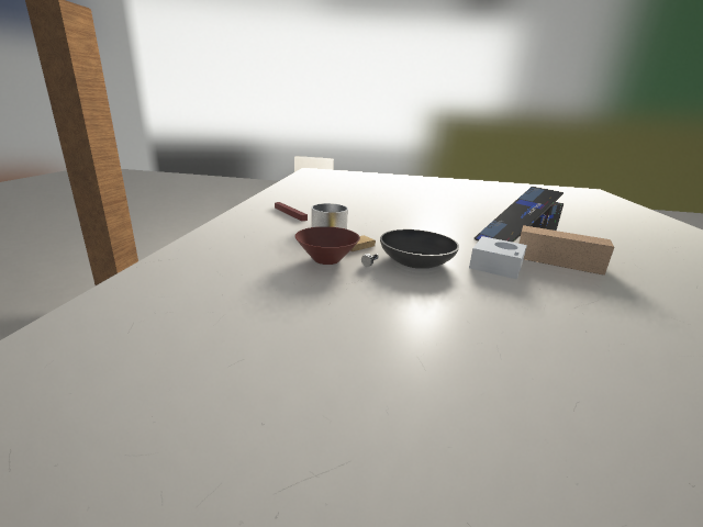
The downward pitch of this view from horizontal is 23 degrees.
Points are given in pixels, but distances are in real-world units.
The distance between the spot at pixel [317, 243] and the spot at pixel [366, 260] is 3.6 inches.
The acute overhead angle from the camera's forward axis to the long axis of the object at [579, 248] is 65 degrees.
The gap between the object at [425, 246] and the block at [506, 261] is 0.8 inches.
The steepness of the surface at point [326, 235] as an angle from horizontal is 53 degrees.
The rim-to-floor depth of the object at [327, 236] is 1.4 inches.
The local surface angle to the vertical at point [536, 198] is 64 degrees.
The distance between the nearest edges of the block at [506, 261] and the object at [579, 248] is 0.9 inches.
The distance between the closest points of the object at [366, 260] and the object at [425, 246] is 0.5 inches.
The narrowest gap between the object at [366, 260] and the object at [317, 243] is 0.7 inches.
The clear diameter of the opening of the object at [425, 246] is 4.7 inches.
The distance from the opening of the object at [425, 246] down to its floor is 1.2 inches.
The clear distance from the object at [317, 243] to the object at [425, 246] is 1.3 inches.
